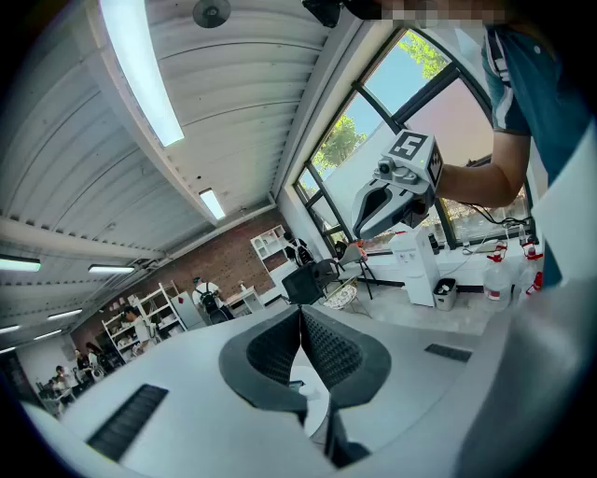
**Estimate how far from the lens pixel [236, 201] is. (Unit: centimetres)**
398.9 centimetres

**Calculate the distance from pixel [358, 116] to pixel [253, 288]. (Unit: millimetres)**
4988 millimetres

